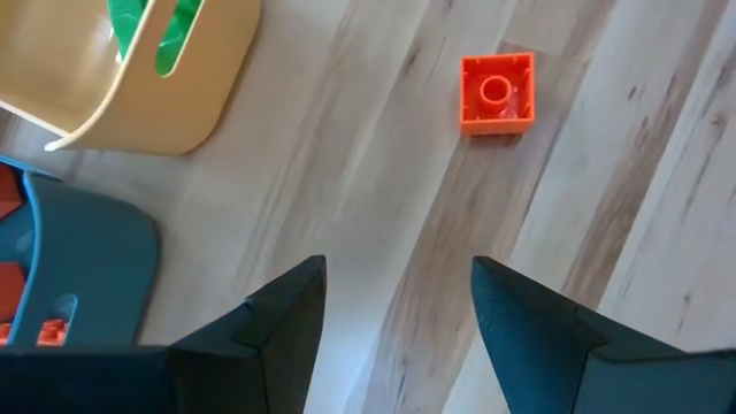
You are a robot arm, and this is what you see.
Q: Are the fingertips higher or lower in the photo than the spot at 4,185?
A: Lower
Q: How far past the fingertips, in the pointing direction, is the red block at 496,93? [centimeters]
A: 8.6 cm
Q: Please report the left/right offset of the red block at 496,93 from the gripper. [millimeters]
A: Right by 48 mm
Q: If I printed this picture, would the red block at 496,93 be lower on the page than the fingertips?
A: No
